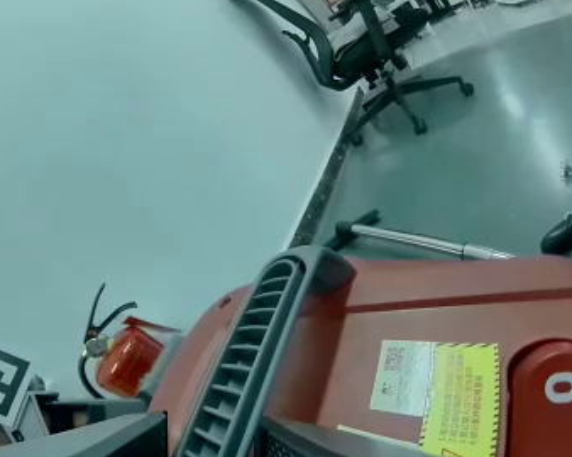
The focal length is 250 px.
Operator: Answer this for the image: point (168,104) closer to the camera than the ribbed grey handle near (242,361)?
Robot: no
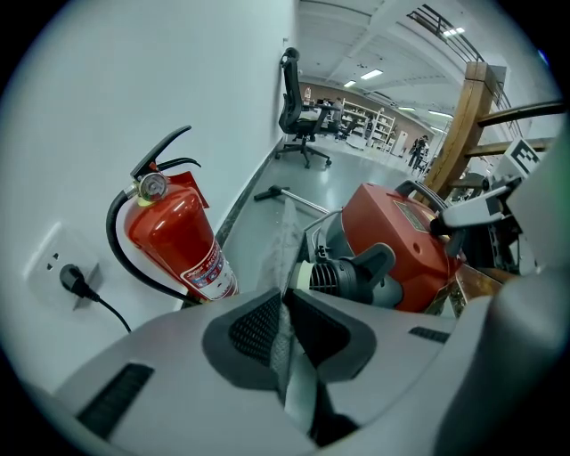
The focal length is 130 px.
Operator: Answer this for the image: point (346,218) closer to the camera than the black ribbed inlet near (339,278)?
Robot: no
